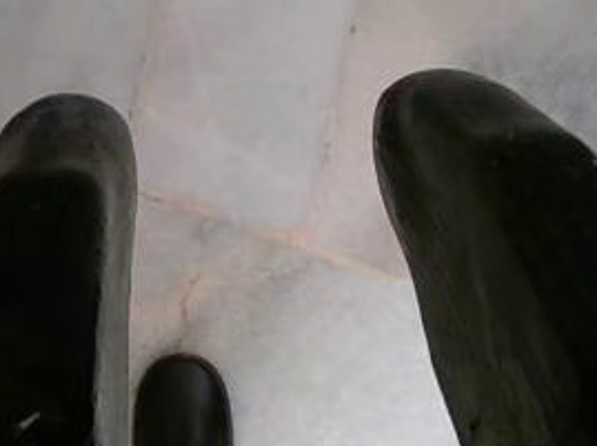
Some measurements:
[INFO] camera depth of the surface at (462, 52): 685 mm
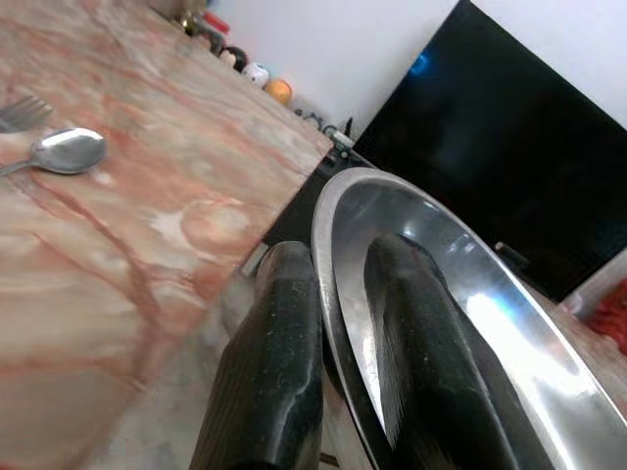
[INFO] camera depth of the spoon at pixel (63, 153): 273 mm
